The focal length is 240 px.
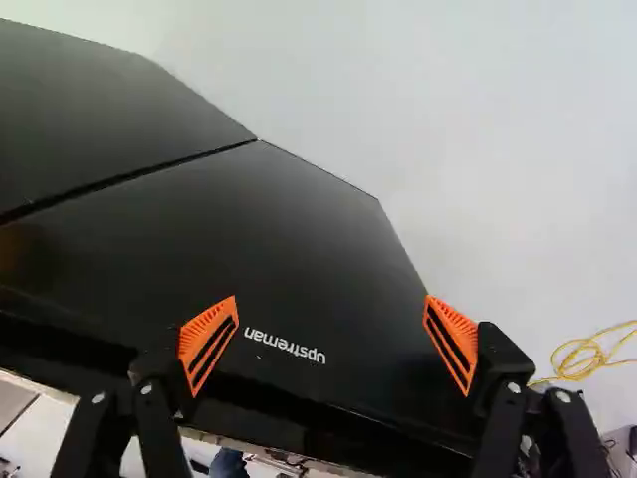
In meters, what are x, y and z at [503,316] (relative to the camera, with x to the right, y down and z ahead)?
(0.808, 0.303, 1.094)

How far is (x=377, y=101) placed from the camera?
29.22 inches

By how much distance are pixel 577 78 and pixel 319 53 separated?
2.623 feet

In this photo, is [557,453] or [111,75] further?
[111,75]

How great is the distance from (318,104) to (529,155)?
0.735 m

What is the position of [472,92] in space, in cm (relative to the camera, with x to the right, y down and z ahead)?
(44.4, -49.2, 72.4)

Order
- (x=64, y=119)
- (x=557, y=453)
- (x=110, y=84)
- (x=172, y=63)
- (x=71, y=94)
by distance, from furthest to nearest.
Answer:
(x=172, y=63) > (x=110, y=84) > (x=71, y=94) > (x=64, y=119) > (x=557, y=453)

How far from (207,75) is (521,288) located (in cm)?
143.5

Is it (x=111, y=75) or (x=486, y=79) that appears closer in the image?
(x=111, y=75)

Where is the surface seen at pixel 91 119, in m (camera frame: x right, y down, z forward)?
(-0.325, -0.181, 0.313)

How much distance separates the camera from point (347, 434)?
0.162 metres

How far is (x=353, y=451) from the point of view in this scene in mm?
159

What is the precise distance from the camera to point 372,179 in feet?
2.782

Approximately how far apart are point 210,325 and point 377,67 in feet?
2.766

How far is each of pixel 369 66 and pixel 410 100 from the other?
0.525 ft

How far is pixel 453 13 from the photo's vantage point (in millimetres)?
637

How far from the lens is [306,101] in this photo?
2.454 feet

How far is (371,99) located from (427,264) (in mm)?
652

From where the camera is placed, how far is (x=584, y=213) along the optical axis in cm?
89.3

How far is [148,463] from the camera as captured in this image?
0.076 metres

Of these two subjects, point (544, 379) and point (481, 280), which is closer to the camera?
point (481, 280)

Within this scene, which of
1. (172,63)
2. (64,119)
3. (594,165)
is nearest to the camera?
(64,119)

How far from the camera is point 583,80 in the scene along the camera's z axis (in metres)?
0.699
